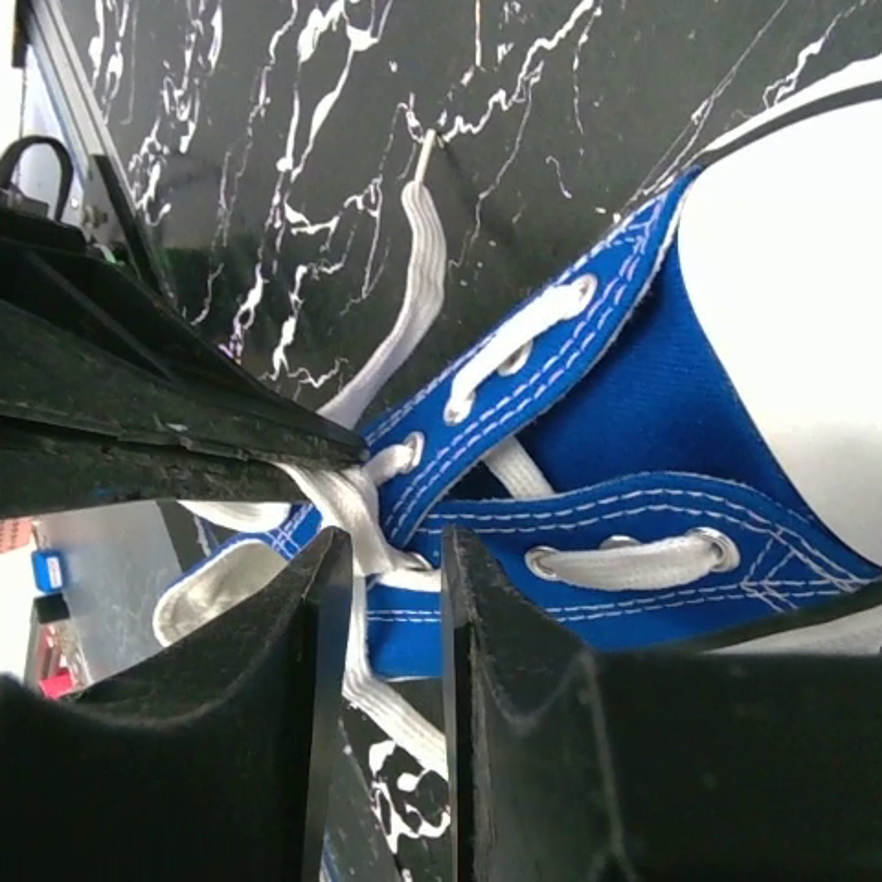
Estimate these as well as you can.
Question: Determine whether the shoe is within 200 millimeters of the end-effector fingertips.
1) Yes
2) No
Answer: 1

